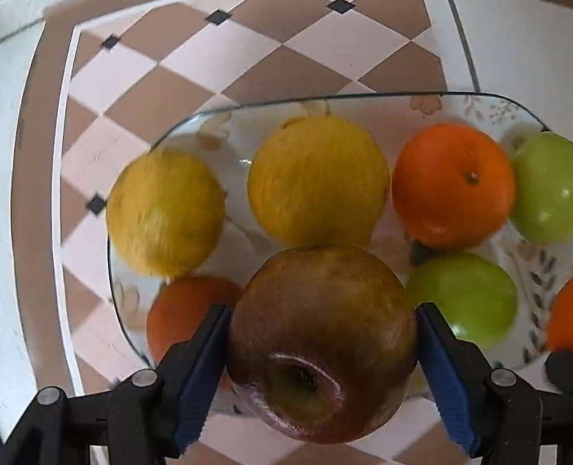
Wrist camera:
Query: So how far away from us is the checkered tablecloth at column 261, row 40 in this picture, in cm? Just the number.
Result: 19.7
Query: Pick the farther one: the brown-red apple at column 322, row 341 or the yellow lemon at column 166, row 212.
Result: yellow lemon
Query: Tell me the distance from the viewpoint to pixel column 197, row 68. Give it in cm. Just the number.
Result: 19.9
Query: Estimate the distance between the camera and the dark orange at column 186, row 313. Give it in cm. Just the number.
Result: 13.6
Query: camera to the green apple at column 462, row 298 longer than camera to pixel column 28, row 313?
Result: no
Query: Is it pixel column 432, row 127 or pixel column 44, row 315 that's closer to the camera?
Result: pixel column 432, row 127
